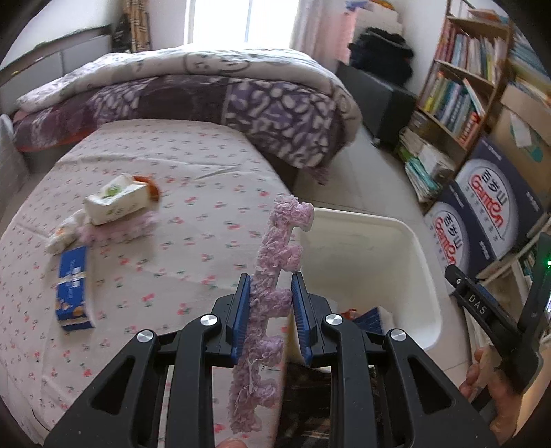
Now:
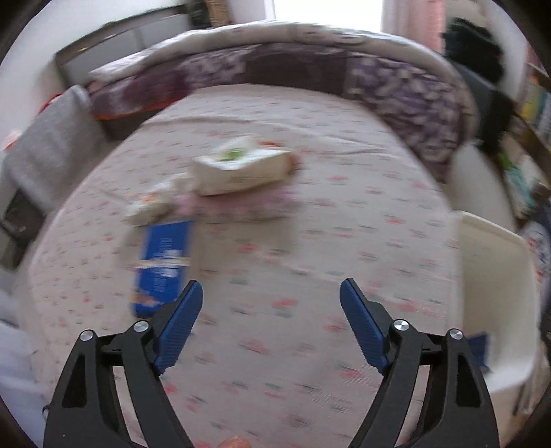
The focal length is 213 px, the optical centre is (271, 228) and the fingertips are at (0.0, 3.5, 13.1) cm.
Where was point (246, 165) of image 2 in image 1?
[117, 200]
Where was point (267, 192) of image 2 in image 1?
[137, 218]
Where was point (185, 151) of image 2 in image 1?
[86, 189]
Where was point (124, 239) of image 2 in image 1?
[47, 265]
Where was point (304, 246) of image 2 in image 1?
[160, 255]
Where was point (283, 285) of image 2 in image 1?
[146, 285]
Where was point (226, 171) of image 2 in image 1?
[105, 206]
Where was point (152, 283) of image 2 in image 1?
[66, 293]
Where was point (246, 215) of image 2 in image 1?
[122, 237]
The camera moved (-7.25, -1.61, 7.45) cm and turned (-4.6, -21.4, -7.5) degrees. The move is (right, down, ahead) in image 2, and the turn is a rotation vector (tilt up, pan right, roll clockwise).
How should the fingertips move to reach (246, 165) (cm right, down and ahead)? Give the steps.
Same point in image 1: (117, 200)
Lens distortion: too large to triangulate
Depth by eye ≈ 18.7 cm
Right of the camera ≈ -2.3 cm
Down from the camera ≈ -5.7 cm
Offset = (right, down, depth) − fingertips = (-2.3, -5.7, 18.7) − (0.0, 3.5, 13.1) = (-2.3, -9.2, 5.6) cm
Between the fingers? no
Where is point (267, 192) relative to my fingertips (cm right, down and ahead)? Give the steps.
Same point in image 1: (137, 218)
Lens distortion: too large to triangulate
Depth by eye ≈ 21.4 cm
Right of the camera = (x − centre x) × depth ÷ focal length = (267 − 271) × 21.4 ÷ 213 = -0.4 cm
Down from the camera = (y − centre y) × depth ÷ focal length = (192 − 228) × 21.4 ÷ 213 = -3.6 cm
Offset = (right, down, depth) − fingertips = (-0.4, -3.6, 21.4) − (0.0, 3.5, 13.1) = (-0.4, -7.1, 8.3) cm
Between the fingers? no
